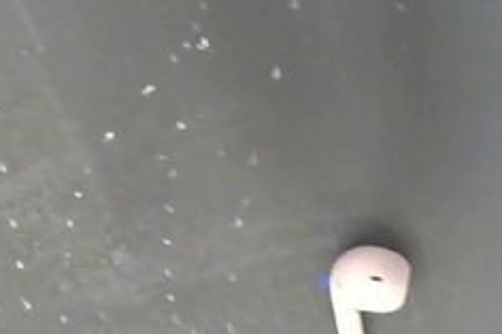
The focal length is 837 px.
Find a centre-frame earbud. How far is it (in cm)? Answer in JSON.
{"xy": [366, 290], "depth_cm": 19.0}
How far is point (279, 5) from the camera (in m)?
0.18
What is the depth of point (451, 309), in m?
0.20
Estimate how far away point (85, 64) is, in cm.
19.8
